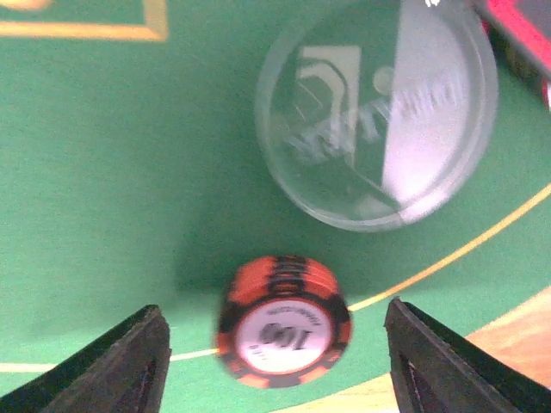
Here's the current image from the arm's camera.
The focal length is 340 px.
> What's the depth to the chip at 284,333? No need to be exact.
That's 9 centimetres.
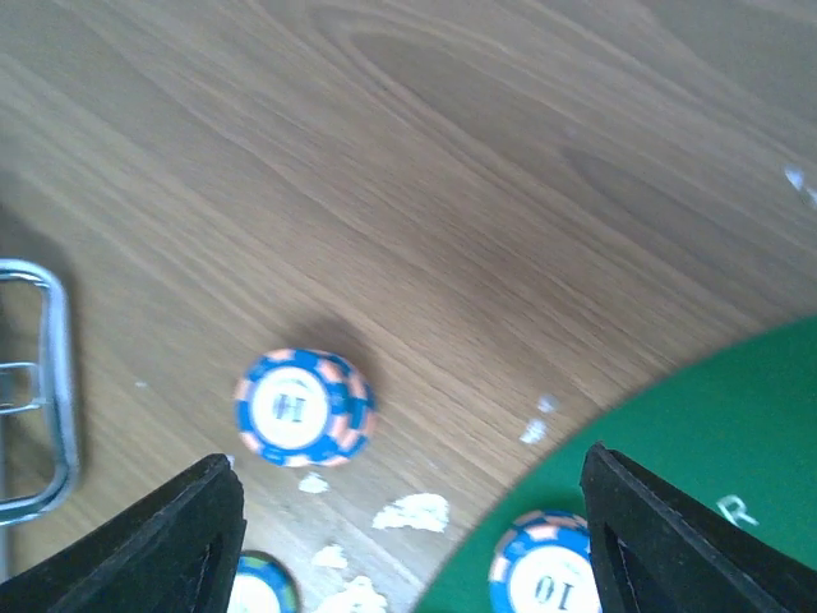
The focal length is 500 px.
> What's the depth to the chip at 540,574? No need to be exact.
That's 16 centimetres.
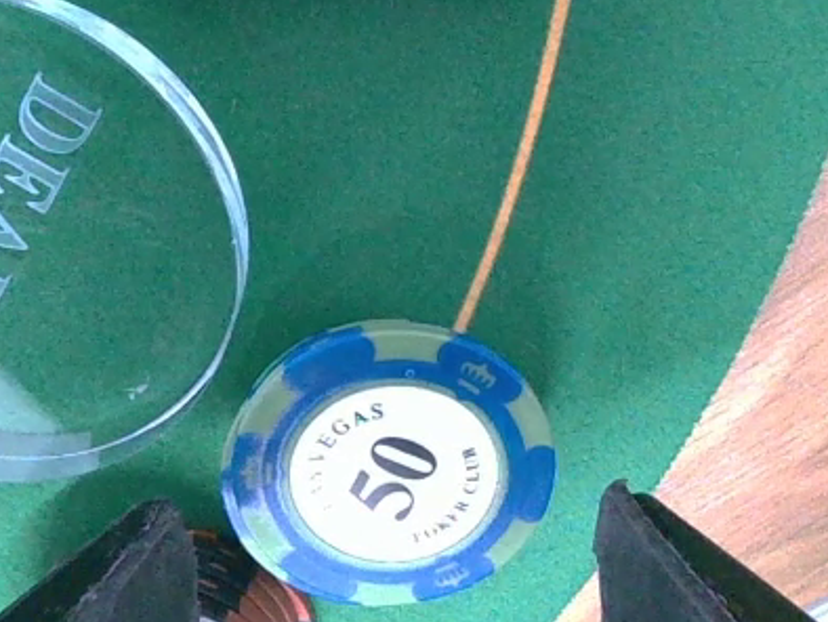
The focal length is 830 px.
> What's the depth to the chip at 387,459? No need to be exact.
That's 10 centimetres.
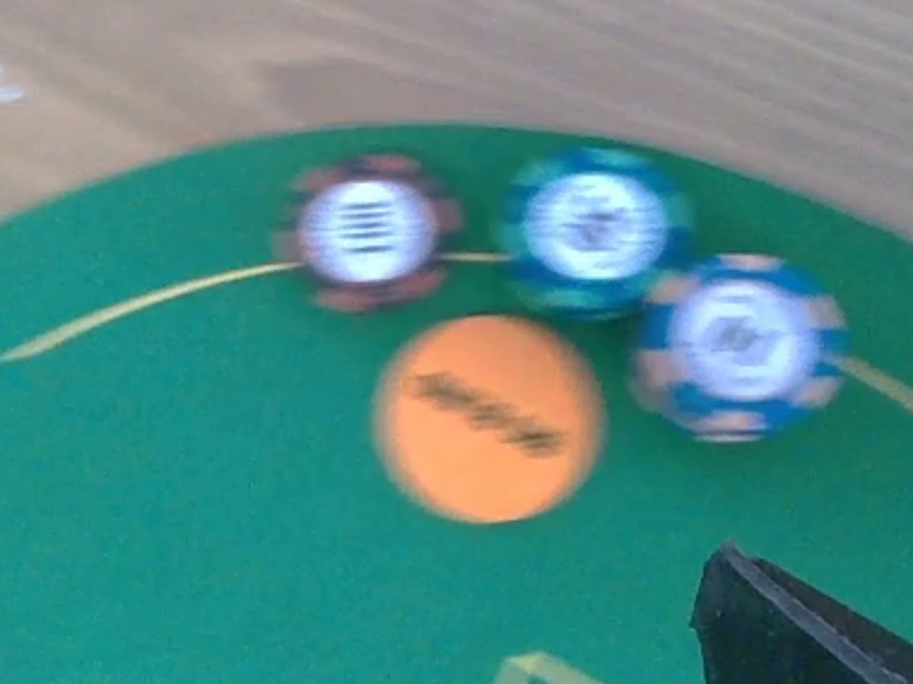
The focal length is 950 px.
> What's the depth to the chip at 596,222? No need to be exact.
That's 22 centimetres.
